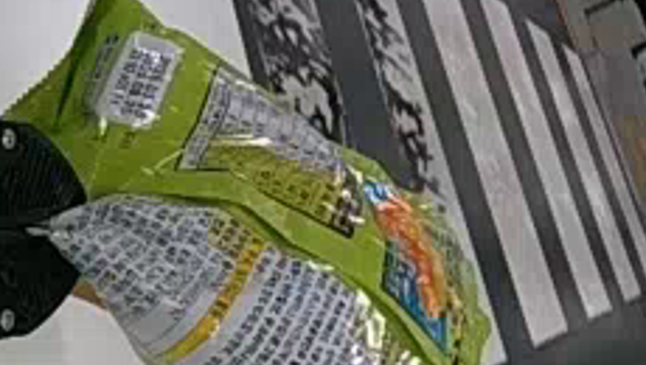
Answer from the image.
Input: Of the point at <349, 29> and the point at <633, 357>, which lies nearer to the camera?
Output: the point at <349, 29>
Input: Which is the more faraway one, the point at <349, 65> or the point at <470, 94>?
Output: the point at <470, 94>
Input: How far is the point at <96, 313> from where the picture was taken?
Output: approximately 39cm
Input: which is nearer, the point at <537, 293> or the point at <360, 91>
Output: the point at <360, 91>
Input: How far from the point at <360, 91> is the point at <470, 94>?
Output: approximately 112cm
